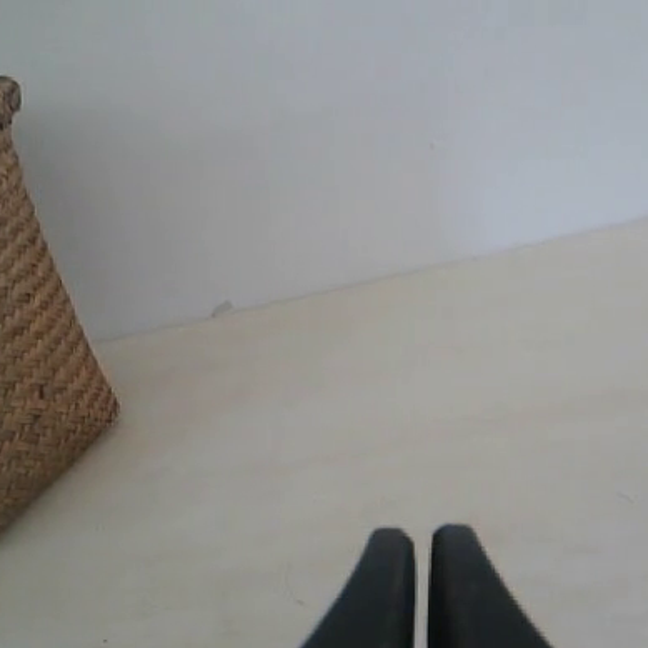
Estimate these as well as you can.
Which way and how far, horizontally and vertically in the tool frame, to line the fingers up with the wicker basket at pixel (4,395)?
left 243 millimetres, down 115 millimetres
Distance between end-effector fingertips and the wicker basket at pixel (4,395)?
444 millimetres
